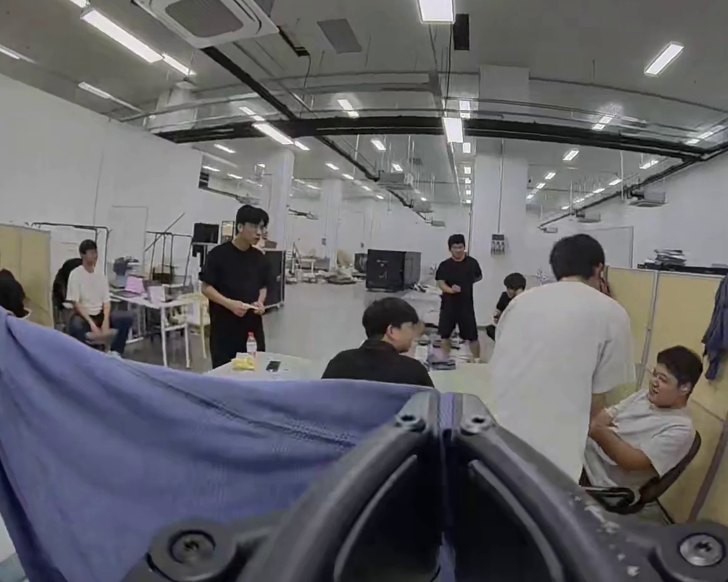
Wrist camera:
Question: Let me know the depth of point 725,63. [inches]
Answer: It's 122.8 inches away.

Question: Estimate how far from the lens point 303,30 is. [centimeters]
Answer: Around 541.7 centimeters.

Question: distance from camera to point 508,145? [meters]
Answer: I'd estimate 5.935 meters.

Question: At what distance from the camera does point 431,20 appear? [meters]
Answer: About 2.342 meters.

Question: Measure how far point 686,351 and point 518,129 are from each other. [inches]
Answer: Around 206.4 inches, point to point.

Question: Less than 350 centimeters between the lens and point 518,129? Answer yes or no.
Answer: no

